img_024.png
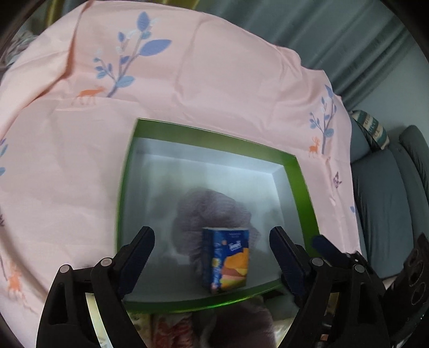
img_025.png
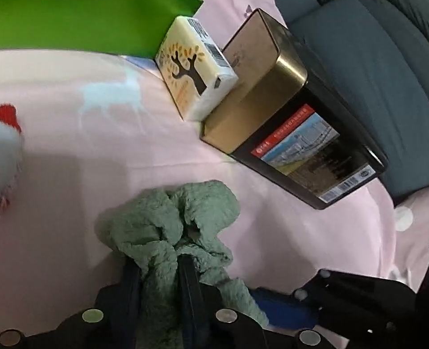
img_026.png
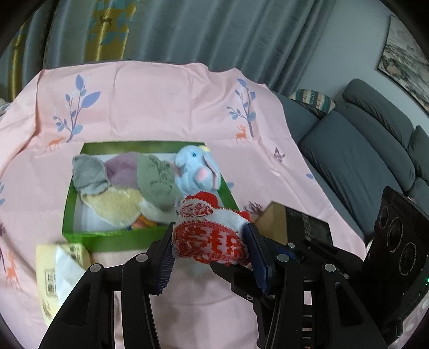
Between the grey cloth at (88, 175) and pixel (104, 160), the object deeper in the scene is pixel (104, 160).
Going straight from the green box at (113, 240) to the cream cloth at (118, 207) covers 5.3 cm.
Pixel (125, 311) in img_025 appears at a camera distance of 7.6 cm.
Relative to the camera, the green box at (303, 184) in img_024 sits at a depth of 25.2 cm.
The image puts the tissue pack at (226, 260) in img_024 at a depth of 15.5 cm.
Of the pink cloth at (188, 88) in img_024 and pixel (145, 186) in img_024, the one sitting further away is the pink cloth at (188, 88) in img_024.
